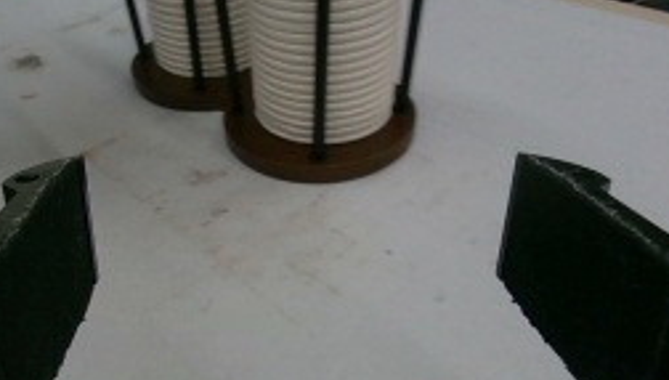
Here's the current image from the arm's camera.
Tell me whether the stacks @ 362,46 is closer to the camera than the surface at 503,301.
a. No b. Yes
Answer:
a. No
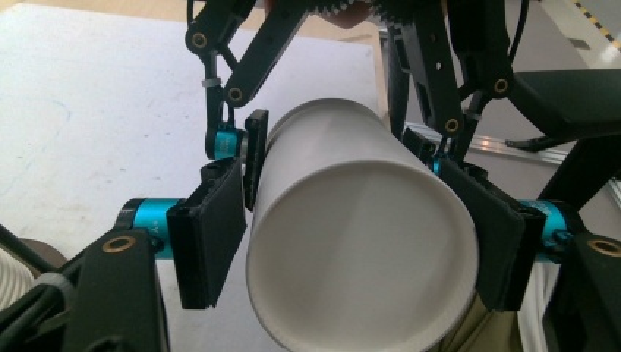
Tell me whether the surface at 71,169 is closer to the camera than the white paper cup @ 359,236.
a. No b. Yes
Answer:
a. No
